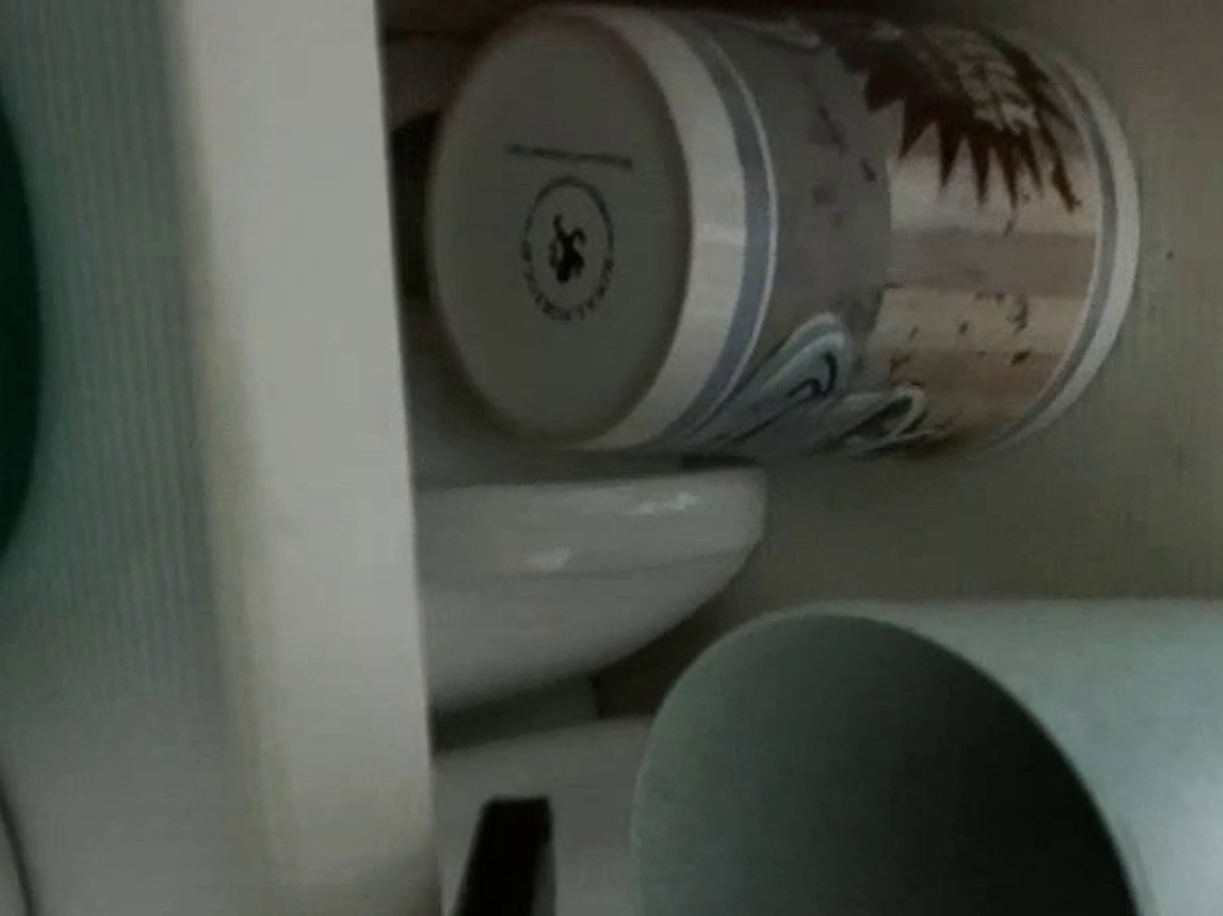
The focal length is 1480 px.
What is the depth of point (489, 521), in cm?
26.4
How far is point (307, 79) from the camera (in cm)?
12.7
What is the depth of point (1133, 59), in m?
0.28
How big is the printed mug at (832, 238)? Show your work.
Actual span ≈ 13.5 cm
Opposite edges: (420, 224), (1136, 250)
Span in the image = √((1136 - 420)² + (250 - 224)²) = 716 px
